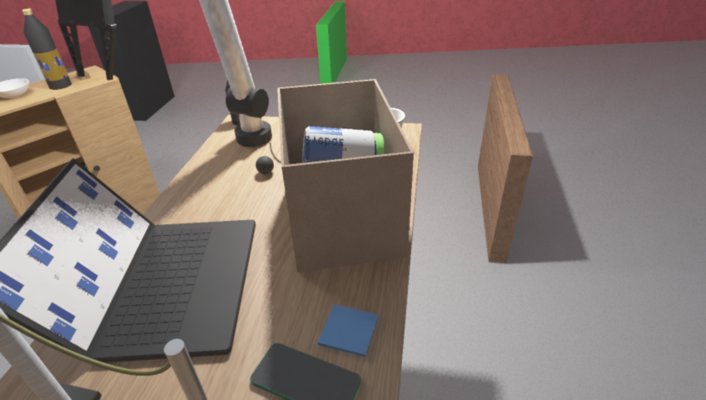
**Question:** Compute the depth of the spot at (272, 149) in camera coordinates.
[1] 112.9 centimetres
[2] 39.2 centimetres
[3] 79.3 centimetres
[4] 55.8 centimetres
**Answer:** [1] 112.9 centimetres

**Question:** Compare the depth of the phone at (303, 376) and the laptop at (121, 274). Which is farther?
[1] the laptop
[2] the phone
**Answer:** [1] the laptop

**Question:** quick q: the jar at (340, 144) farther from cam than the tile at (348, 330)?
[1] Yes
[2] No
**Answer:** [1] Yes

